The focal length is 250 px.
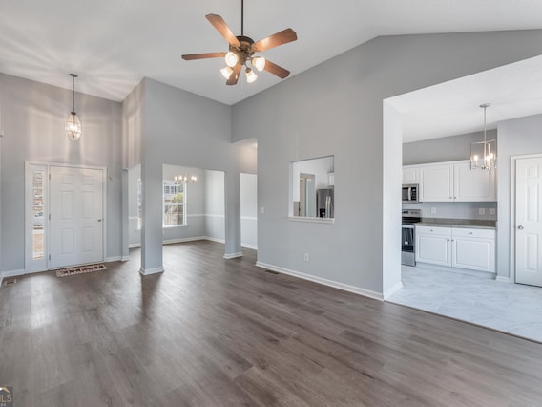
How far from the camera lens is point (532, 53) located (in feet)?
8.34

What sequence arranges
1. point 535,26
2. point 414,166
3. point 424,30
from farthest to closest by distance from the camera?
point 414,166 > point 424,30 > point 535,26

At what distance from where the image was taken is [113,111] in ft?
18.2

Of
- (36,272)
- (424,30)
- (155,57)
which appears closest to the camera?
(424,30)

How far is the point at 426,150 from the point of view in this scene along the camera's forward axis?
6.03m

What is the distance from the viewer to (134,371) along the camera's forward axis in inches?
77.9

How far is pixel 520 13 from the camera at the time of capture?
7.76 feet

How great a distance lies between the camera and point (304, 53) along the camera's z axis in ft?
12.8

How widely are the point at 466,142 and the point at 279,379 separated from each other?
599cm

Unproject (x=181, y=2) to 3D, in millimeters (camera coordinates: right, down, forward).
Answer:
(-1015, -2269, 2795)

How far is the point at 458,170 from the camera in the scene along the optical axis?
5341 millimetres

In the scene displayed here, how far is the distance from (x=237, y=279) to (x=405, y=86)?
3.81 metres

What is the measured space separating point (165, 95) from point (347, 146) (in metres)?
3.59

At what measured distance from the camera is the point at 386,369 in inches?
83.5

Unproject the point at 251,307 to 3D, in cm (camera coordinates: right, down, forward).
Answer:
(-26, 135, 327)

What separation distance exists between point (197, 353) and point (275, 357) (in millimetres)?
707

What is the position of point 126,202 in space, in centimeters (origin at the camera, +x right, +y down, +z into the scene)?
(-338, -3, 569)

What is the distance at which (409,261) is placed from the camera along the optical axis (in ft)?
18.0

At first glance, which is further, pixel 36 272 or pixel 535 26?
pixel 36 272

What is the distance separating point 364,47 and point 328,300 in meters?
3.61

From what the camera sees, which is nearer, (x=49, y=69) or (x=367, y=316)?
(x=367, y=316)

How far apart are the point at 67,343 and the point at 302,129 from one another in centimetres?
426

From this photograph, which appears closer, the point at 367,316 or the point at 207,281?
the point at 367,316
